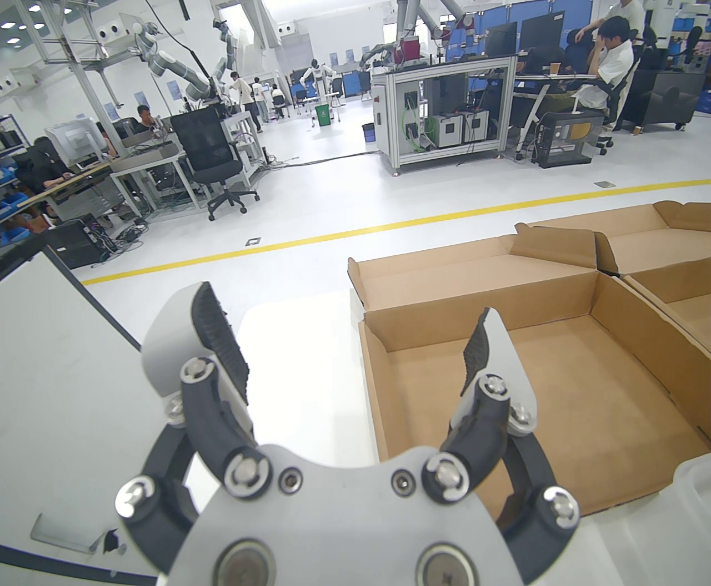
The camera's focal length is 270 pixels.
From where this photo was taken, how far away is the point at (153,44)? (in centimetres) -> ~255.5 cm
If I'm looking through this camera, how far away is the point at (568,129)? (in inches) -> ~93.9 in
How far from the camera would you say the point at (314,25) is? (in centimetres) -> ~474.4 cm
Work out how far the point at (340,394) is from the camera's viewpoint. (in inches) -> ~13.6 in
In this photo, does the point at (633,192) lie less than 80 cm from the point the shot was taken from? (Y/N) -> N
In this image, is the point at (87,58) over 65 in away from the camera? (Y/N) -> Y
